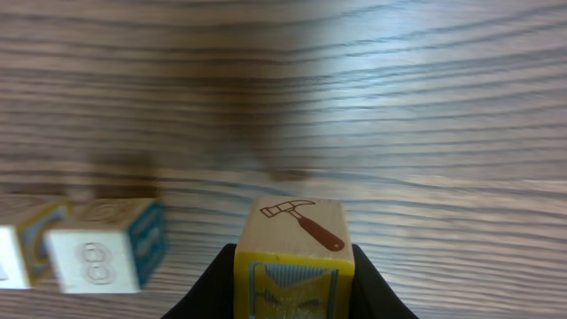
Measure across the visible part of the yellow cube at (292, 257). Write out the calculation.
Physical span: about 3.0 cm
Edges: (235, 257), (353, 257)
Apparent span = 353 - 235 = 118 px
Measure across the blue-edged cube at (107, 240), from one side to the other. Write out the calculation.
Physical span: about 4.0 cm
Edges: (107, 199), (107, 292)
Apparent span = 292 - 199 = 93 px
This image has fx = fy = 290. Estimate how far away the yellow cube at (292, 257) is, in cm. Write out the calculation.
Distance = focal length * physical span / apparent span = 290 * 3.0 / 118 = 7.4 cm
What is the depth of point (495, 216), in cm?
13.3
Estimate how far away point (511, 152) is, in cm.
12.4
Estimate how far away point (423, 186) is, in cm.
13.0
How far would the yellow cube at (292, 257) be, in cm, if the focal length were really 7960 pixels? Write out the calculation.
Distance = focal length * physical span / apparent span = 7960 * 3.0 / 118 = 202.4 cm
